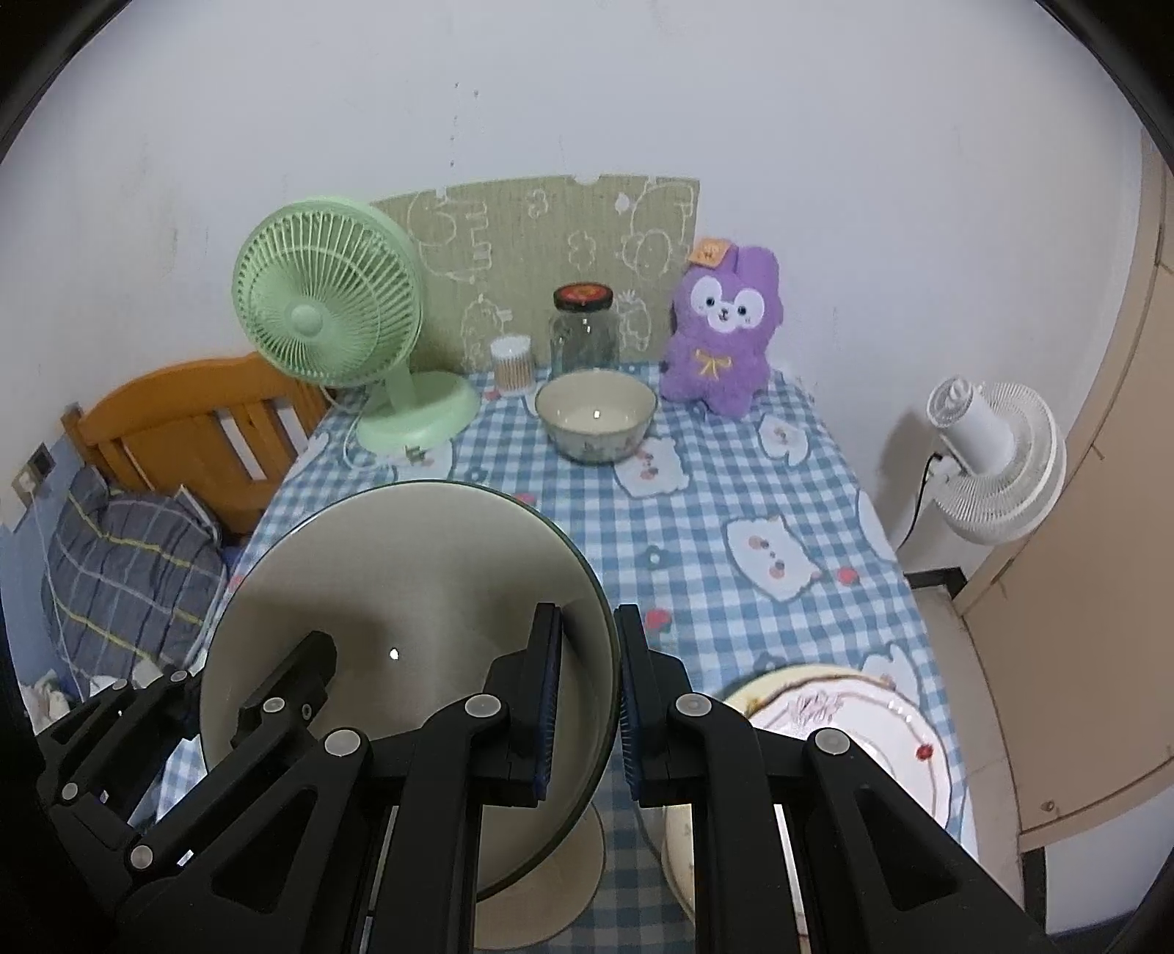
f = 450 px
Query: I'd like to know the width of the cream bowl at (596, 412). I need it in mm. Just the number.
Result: 115
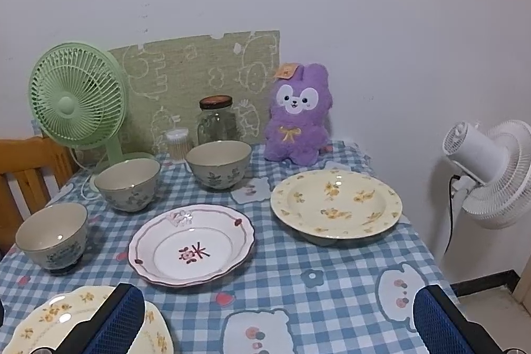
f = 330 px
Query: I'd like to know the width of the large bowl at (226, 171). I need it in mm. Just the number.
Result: 102
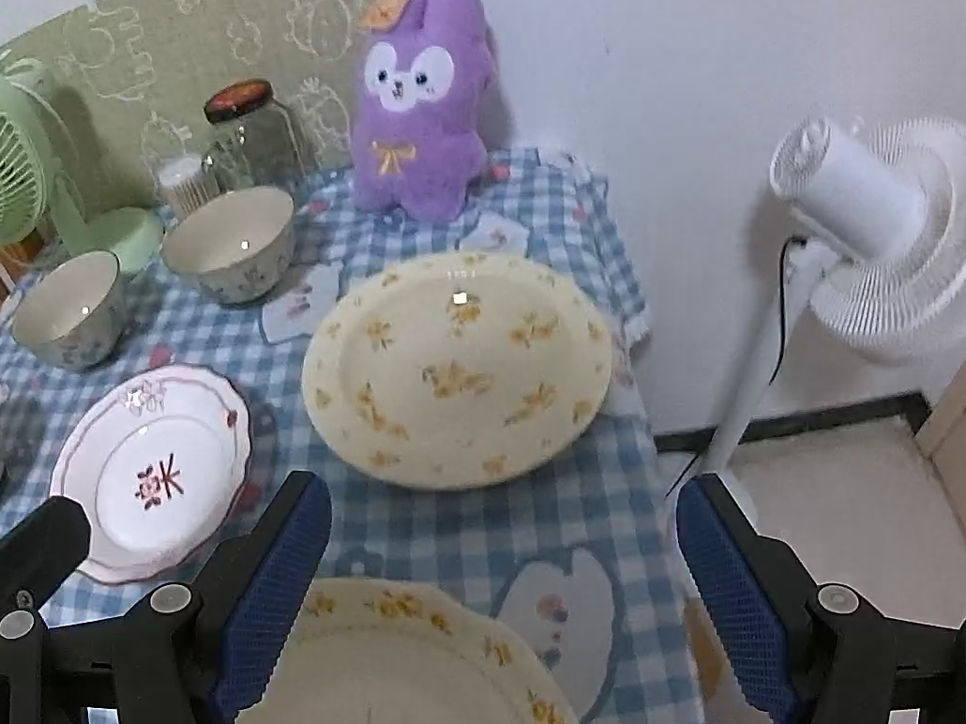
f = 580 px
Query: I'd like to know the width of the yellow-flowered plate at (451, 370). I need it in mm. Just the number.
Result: 202
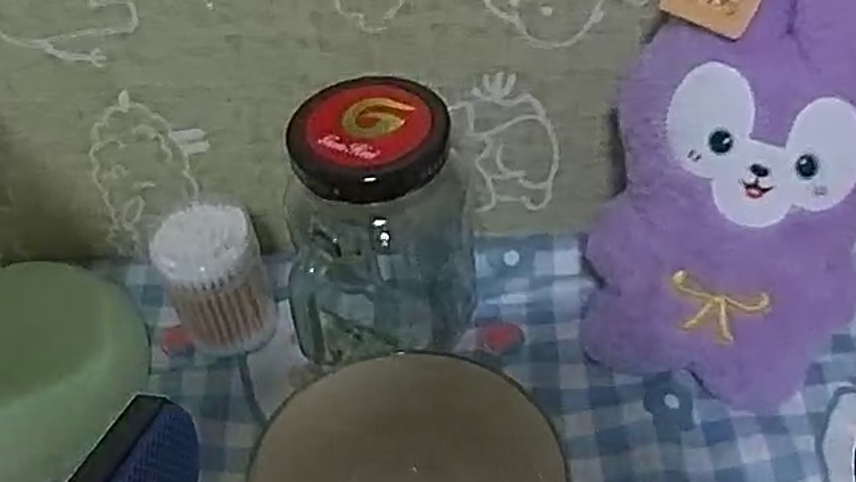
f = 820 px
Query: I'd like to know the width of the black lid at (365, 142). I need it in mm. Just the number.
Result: 70
